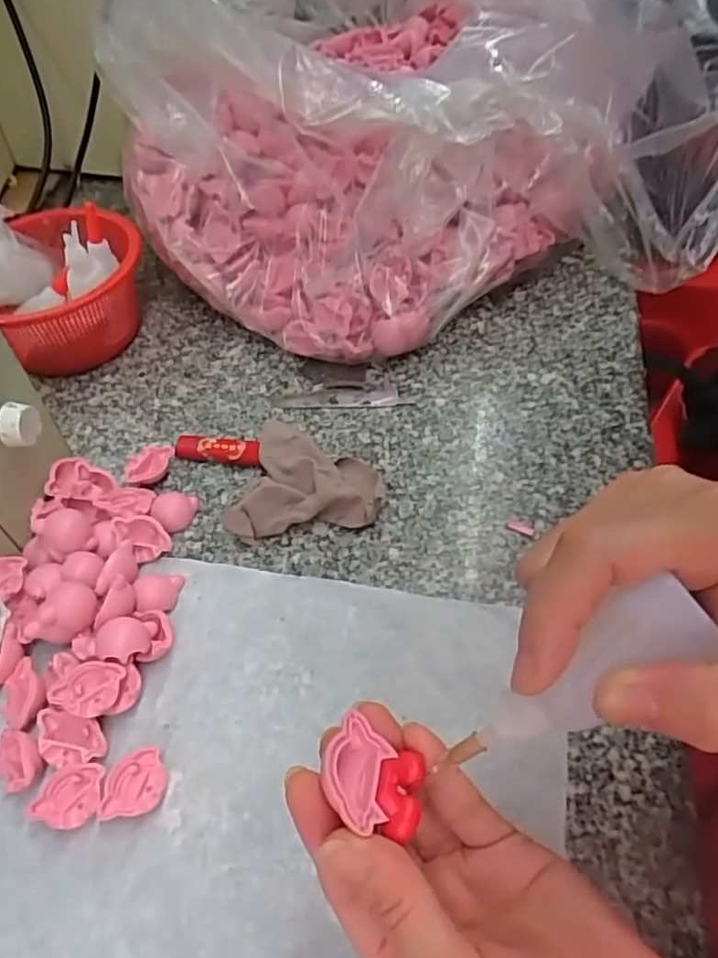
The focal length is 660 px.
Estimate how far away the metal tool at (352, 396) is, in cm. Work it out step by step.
Edges: (272, 399), (412, 398)
True size across the line of sight ≈ 10.3 cm
Apparent size = √((412 - 272)² + (399 - 398)²) = 140 px
Distance = focal length · true size / apparent size = 660 · 10.3 / 140 = 48.6 cm
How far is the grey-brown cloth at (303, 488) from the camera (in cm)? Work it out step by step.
Edges: (257, 440), (385, 495)
True size across the line of sight ≈ 8.7 cm
Apparent size = √((385 - 257)² + (495 - 440)²) = 139 px
Distance = focal length · true size / apparent size = 660 · 8.7 / 139 = 41.3 cm
